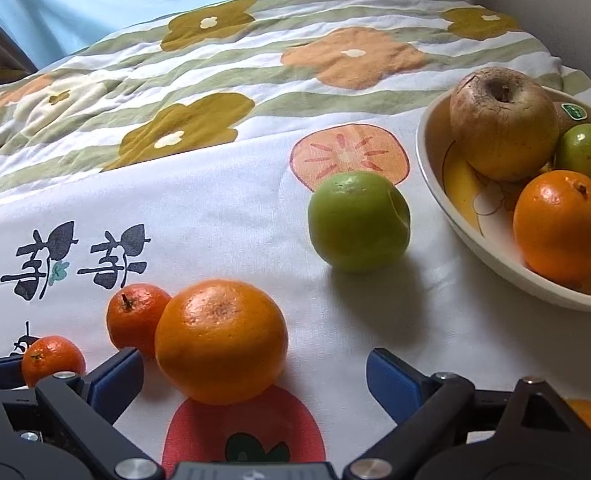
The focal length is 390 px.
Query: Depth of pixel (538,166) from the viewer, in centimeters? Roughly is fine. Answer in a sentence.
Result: In this image, the depth of pixel (538,166) is roughly 20 cm.
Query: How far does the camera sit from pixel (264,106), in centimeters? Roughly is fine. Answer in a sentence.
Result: Measured from the camera, pixel (264,106) is 64 cm away.
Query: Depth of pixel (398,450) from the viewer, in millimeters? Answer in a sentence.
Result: The estimated depth of pixel (398,450) from the camera is 62 mm.
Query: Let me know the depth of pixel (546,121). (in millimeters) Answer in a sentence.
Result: Pixel (546,121) appears at a camera distance of 193 mm.
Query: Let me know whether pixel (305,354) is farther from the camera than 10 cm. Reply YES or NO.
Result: YES
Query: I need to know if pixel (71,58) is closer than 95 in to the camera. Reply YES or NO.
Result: YES
